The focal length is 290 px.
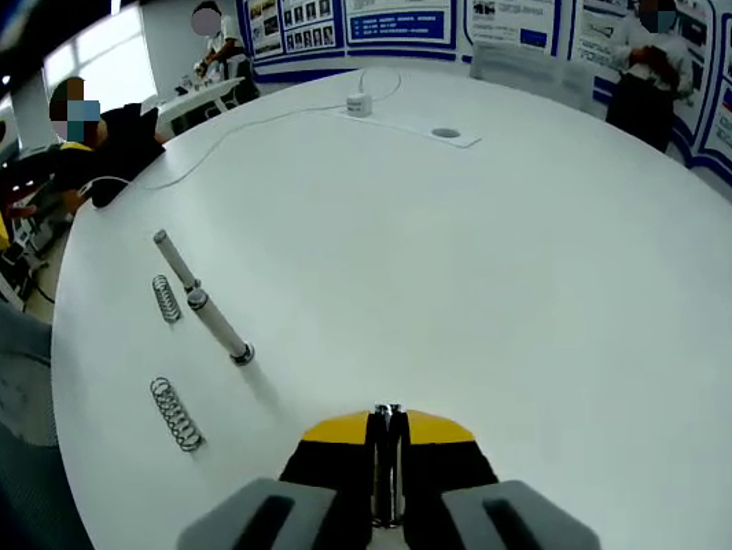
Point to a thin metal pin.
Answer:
[386,466]

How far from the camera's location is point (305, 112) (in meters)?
0.518

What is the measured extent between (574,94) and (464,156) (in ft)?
2.496

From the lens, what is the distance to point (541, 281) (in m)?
0.182

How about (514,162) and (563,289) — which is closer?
(563,289)

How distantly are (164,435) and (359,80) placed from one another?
92.9 centimetres

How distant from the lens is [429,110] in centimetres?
46.3

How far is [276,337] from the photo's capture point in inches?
6.88

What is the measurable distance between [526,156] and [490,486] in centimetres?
38.9

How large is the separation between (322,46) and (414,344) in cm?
334.8

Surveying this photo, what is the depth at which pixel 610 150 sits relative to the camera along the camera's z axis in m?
0.363

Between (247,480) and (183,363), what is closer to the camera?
(247,480)

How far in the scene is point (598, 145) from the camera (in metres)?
0.377

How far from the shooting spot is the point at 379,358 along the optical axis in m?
0.159

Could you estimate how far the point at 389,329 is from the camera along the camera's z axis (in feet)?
0.561

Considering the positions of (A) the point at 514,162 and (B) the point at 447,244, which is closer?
(B) the point at 447,244

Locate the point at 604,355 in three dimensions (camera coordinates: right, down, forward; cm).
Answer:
(15.3, 5.2, 13.5)

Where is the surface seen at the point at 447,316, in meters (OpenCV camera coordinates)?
(0.050, 0.026, 0.172)
